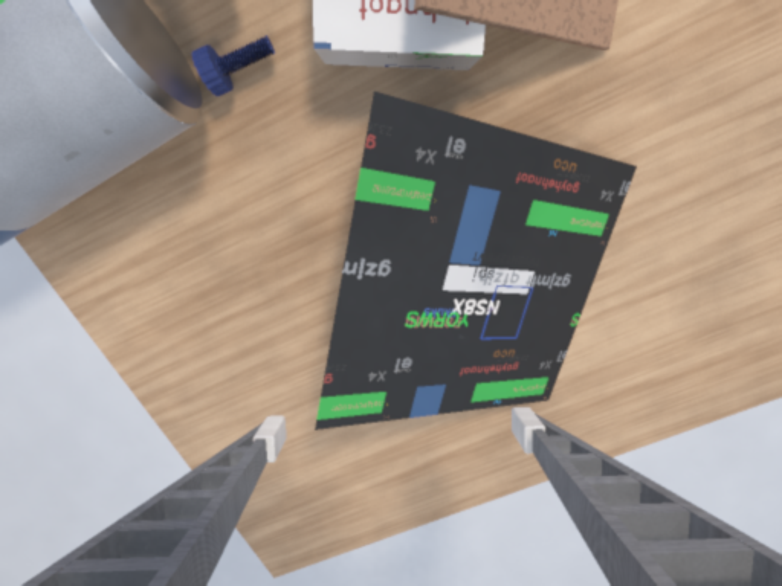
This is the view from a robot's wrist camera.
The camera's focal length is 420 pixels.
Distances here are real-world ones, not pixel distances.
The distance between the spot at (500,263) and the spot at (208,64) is 0.152 m.
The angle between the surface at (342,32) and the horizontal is 0°.
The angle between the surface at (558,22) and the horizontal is 28°.
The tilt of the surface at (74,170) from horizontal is 63°.
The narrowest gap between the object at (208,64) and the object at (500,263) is 0.049 m.
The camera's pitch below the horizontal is 71°.
